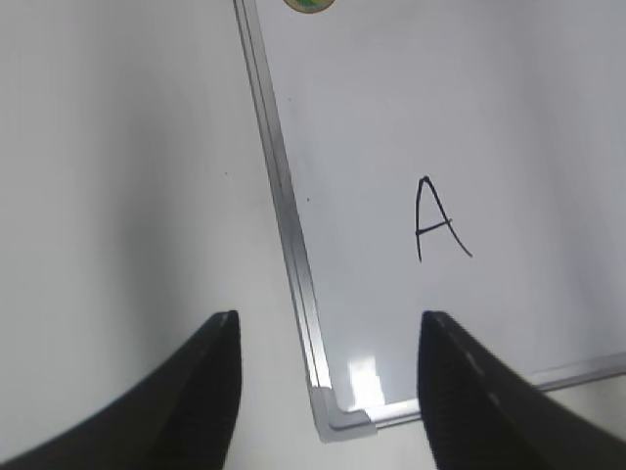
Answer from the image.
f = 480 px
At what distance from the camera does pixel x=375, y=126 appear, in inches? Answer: 17.0 in
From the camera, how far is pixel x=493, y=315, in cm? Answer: 42.1 cm
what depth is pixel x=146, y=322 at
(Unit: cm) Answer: 40.8 cm
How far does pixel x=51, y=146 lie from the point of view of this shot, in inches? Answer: 16.4 in
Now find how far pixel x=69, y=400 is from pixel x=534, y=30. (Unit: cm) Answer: 52.0 cm
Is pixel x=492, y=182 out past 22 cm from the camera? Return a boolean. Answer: true
